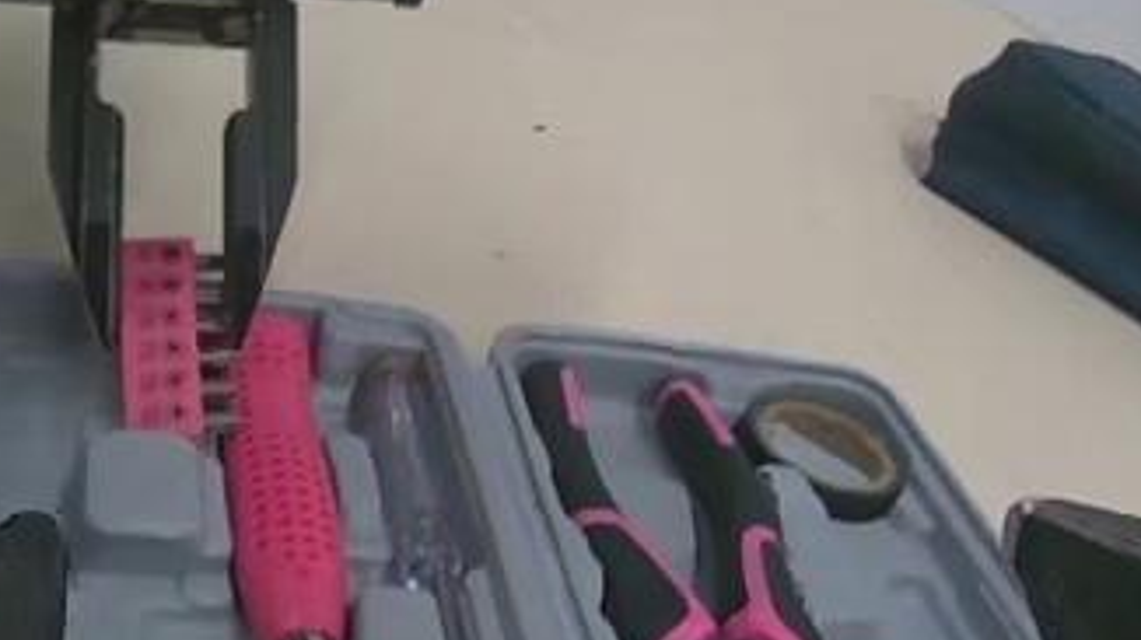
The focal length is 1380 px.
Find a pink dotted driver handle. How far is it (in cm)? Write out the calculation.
Pixel: (288, 550)
Edges: (228, 492), (332, 482)
Apparent size = √((332 − 228)² + (492 − 482)²) = 104 px
Real size ≈ 2.1 cm
Depth = focal length × real size ÷ apparent size = 1380 × 2.1 ÷ 104 = 27.9 cm
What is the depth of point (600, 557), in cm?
28.4
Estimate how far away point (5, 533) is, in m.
0.093
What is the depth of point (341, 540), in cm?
27.0
